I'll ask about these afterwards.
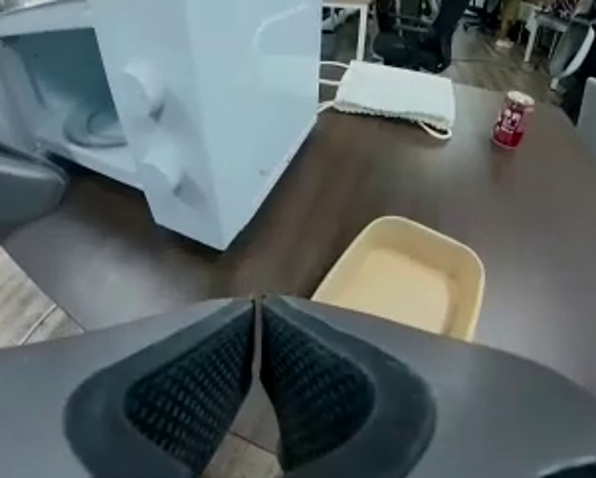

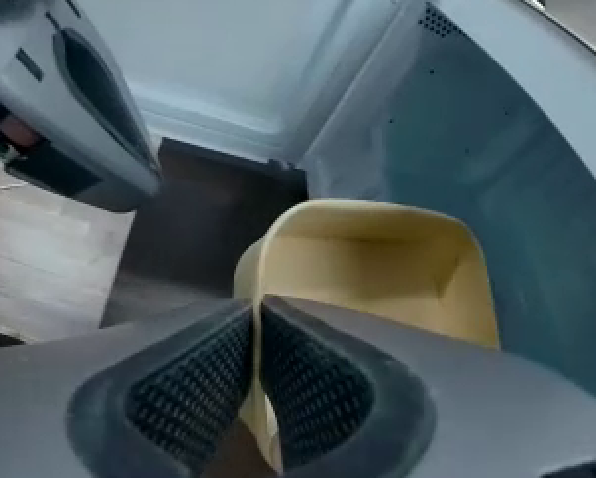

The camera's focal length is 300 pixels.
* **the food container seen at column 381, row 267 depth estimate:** 0.176 m.
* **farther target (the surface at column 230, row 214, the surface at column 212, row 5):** The surface at column 230, row 214.
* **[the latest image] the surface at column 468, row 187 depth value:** 0.389 m.
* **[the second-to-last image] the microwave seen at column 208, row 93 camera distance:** 0.176 m.
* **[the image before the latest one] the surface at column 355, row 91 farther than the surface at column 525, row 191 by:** 0.151 m.
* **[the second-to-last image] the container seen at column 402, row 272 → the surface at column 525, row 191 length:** 0.259 m.
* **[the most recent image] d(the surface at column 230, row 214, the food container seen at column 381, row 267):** 0.161 m.
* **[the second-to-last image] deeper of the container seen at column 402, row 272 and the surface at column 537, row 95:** The surface at column 537, row 95.
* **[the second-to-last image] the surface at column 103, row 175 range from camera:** 0.386 m.
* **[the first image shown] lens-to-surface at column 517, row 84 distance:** 2.652 m.
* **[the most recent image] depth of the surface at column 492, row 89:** 0.261 m.
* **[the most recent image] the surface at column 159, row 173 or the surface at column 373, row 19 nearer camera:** The surface at column 159, row 173.
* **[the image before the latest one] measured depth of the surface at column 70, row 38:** 0.362 m.
